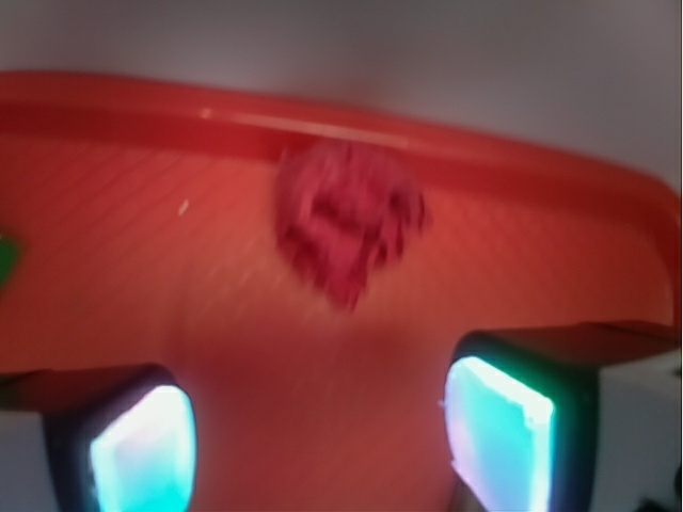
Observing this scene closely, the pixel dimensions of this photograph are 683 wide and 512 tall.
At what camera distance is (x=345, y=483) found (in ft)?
0.397

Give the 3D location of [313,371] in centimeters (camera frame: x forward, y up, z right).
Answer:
(12.3, -3.9, -0.4)

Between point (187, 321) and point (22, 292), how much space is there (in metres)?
0.059

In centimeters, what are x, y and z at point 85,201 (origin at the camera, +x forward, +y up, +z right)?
(12.0, 2.1, -8.4)

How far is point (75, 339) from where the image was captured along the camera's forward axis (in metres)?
0.115

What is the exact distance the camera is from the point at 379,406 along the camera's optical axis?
0.125 meters

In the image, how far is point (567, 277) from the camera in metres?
0.138

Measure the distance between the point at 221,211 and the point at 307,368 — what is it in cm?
6.3

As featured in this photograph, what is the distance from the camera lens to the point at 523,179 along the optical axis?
0.130 meters

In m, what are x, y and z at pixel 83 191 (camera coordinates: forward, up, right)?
(0.120, 0.025, -0.085)

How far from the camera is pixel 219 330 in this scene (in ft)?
0.398

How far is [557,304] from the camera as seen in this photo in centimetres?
13.6

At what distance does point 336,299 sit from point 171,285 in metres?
0.058

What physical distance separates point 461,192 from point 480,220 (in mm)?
13

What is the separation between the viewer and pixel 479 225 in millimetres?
135

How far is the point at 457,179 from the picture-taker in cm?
13.1

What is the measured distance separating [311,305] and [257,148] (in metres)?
0.059

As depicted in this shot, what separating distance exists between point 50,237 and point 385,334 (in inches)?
4.87
